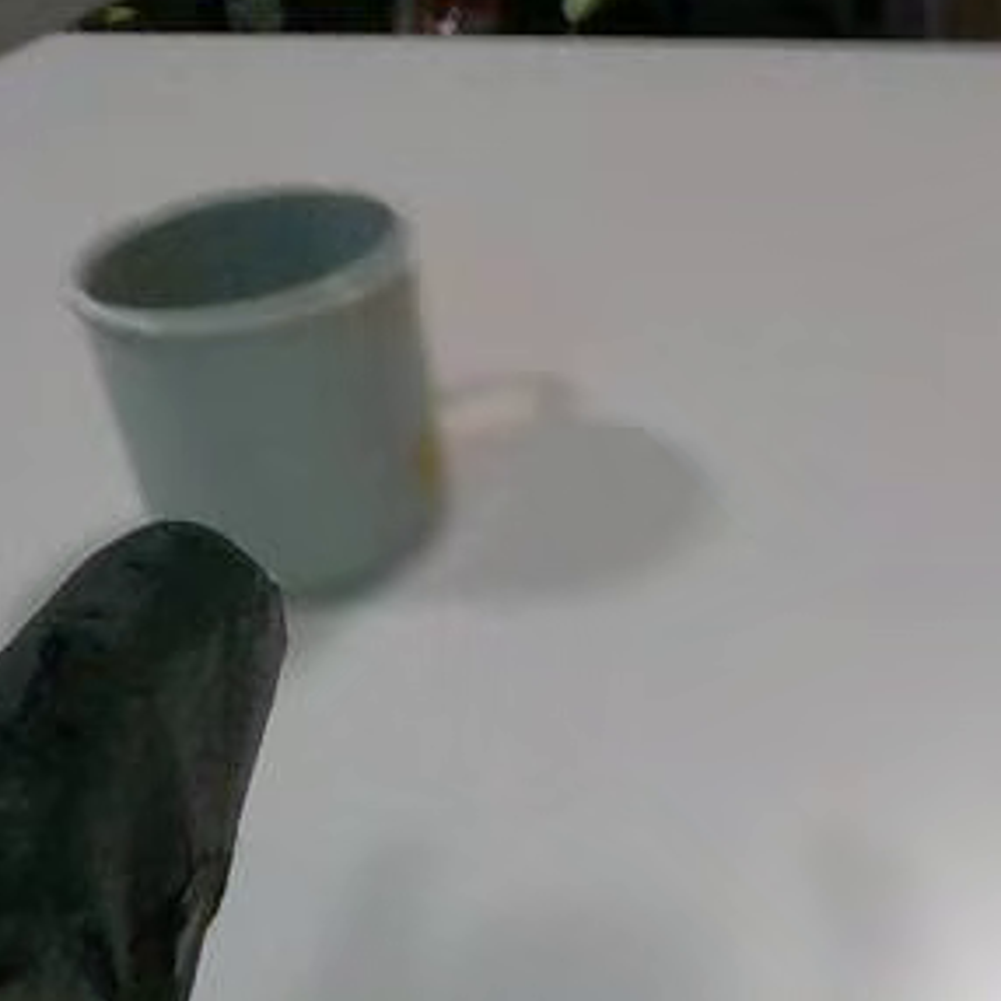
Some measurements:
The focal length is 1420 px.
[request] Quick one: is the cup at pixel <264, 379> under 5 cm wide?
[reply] Nope
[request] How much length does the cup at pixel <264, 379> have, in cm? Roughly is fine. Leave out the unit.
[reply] 11
